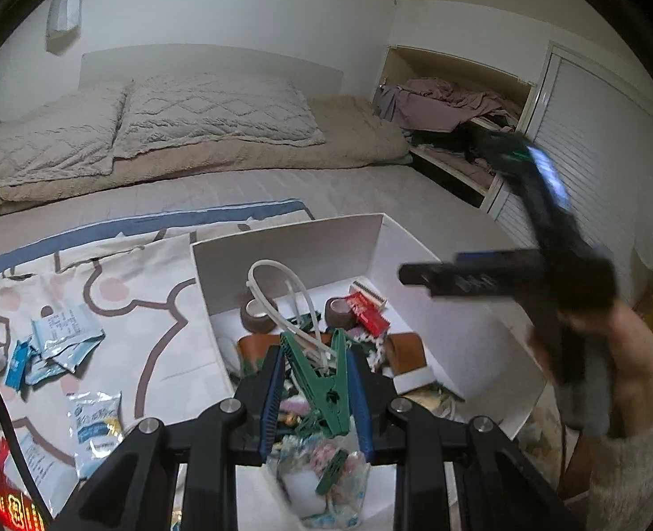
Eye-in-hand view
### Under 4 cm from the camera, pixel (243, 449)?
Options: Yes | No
No

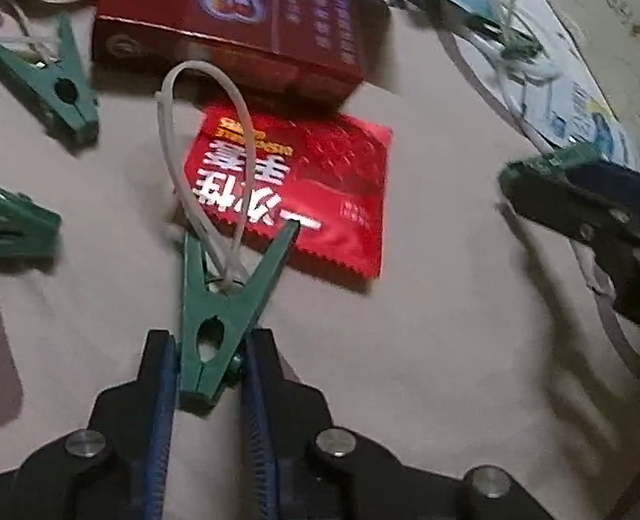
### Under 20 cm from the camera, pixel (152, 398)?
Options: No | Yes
Yes

